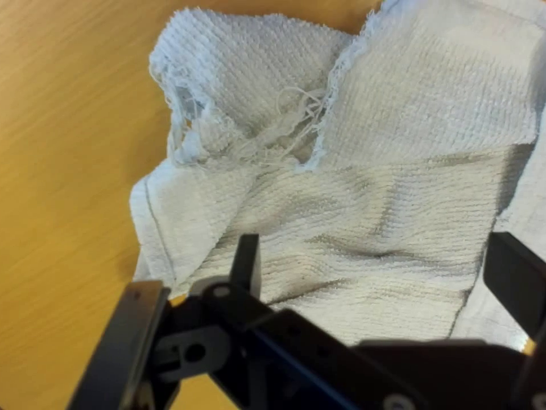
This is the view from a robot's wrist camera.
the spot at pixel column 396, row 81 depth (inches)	10.6
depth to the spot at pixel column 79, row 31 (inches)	10.8
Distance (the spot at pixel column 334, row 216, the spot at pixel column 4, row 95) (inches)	9.5
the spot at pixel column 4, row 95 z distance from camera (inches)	11.6
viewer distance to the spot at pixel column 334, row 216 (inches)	12.3
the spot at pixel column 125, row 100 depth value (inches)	11.5
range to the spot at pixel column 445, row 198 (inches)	12.0
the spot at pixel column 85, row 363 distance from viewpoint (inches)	15.0
